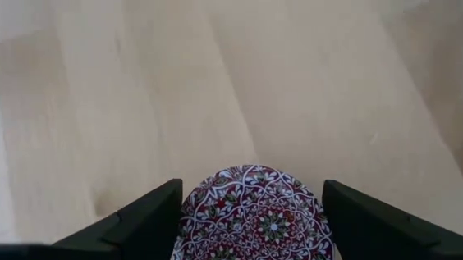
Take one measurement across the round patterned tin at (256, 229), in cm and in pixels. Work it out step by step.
Physical size ≈ 5.4 cm
Endpoints: (180, 230), (329, 229)
Apparent size = √((329 - 180)² + (230 - 229)²) = 149 px
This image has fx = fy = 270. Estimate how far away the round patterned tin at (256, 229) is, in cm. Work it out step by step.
Distance from the camera = focal length · physical size / apparent size = 270 · 5.4 / 149 = 9.8 cm
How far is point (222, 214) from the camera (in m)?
0.096
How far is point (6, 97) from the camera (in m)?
0.164
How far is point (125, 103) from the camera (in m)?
0.156
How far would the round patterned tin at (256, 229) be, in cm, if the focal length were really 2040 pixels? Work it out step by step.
Distance from the camera = focal length · physical size / apparent size = 2040 · 5.4 / 149 = 73.9 cm
